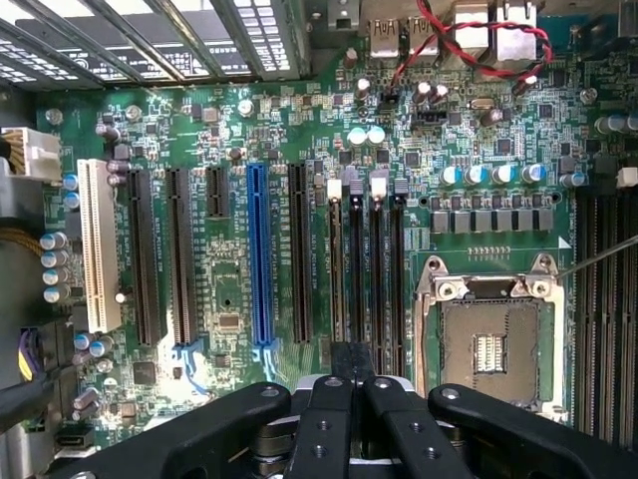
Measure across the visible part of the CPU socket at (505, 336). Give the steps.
Physical span ≈ 6.6 cm
Edges: (439, 338), (564, 336)
Apparent span = √((564 - 439)² + (338 - 336)²) = 125 px
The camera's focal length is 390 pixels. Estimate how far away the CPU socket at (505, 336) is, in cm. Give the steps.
Depth = focal length · physical span / apparent span = 390 · 6.6 / 125 = 20.6 cm
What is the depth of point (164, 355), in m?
0.211
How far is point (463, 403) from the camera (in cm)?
10.1
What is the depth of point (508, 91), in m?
0.196
